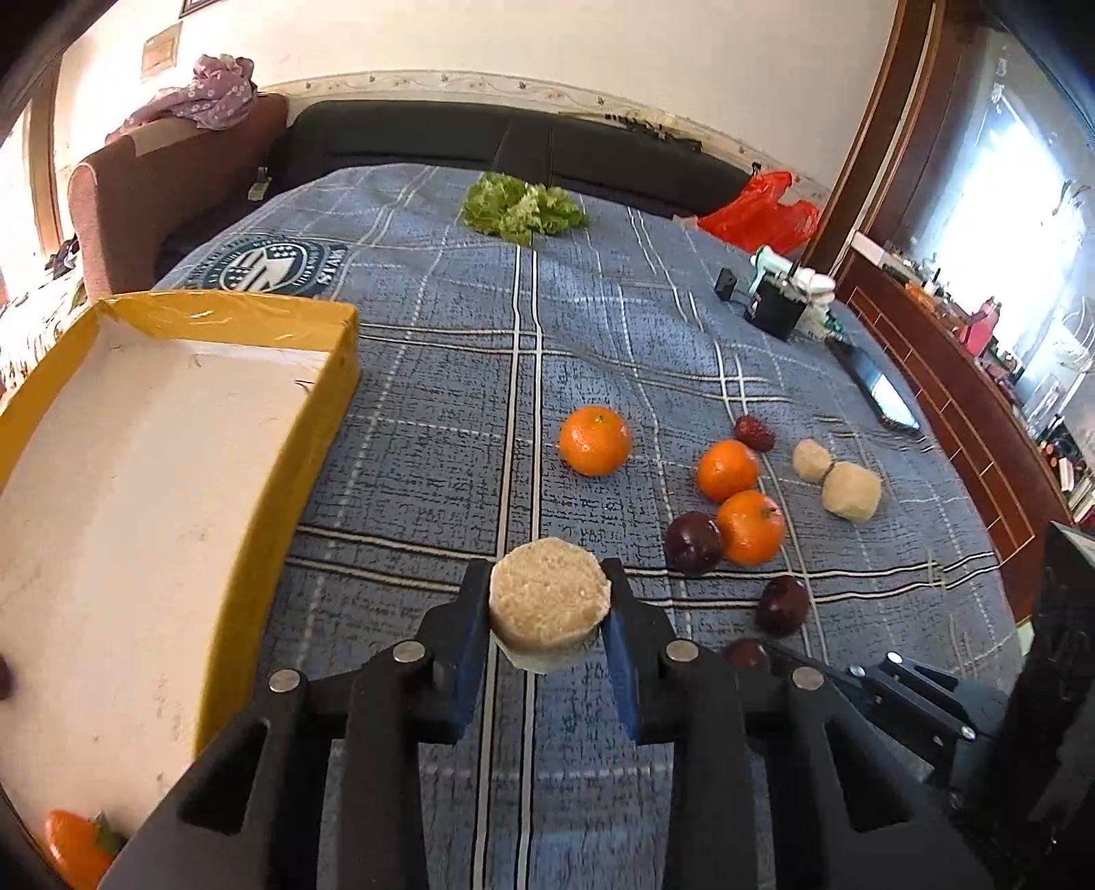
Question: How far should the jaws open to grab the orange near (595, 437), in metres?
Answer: approx. 0.034 metres

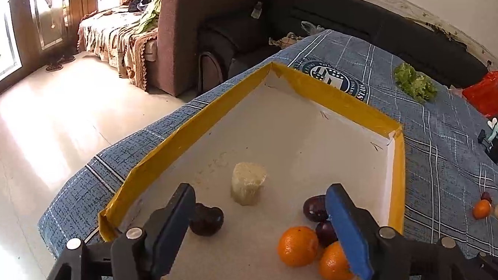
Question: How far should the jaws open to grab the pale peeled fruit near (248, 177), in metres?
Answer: approx. 0.026 metres

